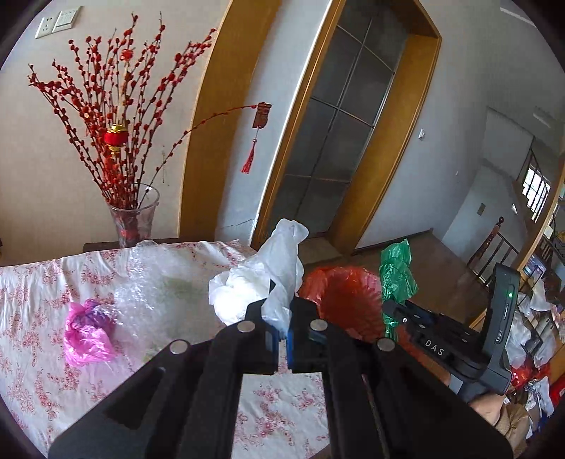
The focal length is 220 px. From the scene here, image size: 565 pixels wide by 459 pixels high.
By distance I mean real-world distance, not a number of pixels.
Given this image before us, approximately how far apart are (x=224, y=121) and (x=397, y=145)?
4.057 feet

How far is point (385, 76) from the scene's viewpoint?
1.17 metres

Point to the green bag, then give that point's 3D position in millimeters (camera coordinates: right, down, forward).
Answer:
(397, 272), at (130, 46, 214)

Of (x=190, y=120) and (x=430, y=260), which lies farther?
(x=430, y=260)

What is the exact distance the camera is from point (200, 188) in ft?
2.46

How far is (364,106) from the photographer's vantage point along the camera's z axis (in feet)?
4.18

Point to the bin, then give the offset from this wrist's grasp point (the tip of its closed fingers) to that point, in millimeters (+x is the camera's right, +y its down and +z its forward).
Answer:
(346, 296), offset (159, 126, 364)

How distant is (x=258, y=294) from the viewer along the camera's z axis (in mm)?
110

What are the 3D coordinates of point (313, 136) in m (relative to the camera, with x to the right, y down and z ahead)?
(0.204, -0.582, 1.245)

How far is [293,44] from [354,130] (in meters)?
0.94

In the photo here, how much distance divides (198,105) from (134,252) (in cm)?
50.2

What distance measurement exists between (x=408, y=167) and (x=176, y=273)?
5.875ft

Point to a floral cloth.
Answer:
(42, 353)

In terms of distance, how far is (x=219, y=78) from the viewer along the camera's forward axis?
540 mm

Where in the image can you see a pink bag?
(86, 332)

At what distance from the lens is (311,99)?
3.499 ft

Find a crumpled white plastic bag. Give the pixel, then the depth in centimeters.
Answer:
(261,272), 12.0 centimeters

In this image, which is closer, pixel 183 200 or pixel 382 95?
pixel 183 200

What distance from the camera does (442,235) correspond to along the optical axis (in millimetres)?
3937

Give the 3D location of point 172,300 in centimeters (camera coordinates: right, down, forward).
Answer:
(-16.2, 10.6, 28.6)

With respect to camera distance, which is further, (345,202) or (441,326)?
(345,202)

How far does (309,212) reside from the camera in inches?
65.17
